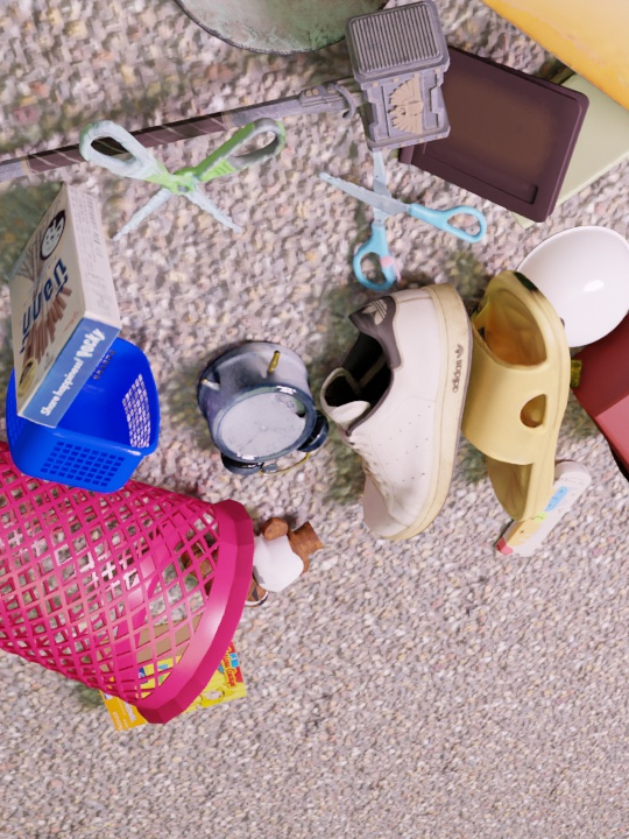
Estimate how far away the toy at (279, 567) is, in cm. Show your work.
Edges: (264, 520), (264, 602)
Actual span parallel to the image plane: about 7.2 cm
Apparent span = 602 - 520 = 82 px
Focal length: about 1070 px
Distance from the camera = focal length * actual span / apparent span = 1070 * 7.2 / 82 = 94.0 cm
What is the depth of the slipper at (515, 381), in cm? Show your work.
Edges: (528, 279), (507, 514)
Actual span parallel to the image plane: about 19.0 cm
Apparent span = sqrt((528 - 507)^2 + (514 - 279)^2) = 236 px
Distance from the camera = focal length * actual span / apparent span = 1070 * 19.0 / 236 = 86.1 cm
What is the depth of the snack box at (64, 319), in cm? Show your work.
Edges: (61, 189), (66, 411)
Actual span parallel to the image plane: about 13.6 cm
Apparent span = sqrt((66 - 61)^2 + (411 - 189)^2) = 222 px
Distance from the camera = focal length * actual span / apparent span = 1070 * 13.6 / 222 = 65.5 cm
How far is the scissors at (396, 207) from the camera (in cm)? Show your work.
Edges: (352, 273), (486, 220)
Actual span parallel to the image plane: about 10.1 cm
Apparent span = sqrt((486 - 352)^2 + (273 - 220)^2) = 144 px
Distance from the camera = focal length * actual span / apparent span = 1070 * 10.1 / 144 = 75.0 cm
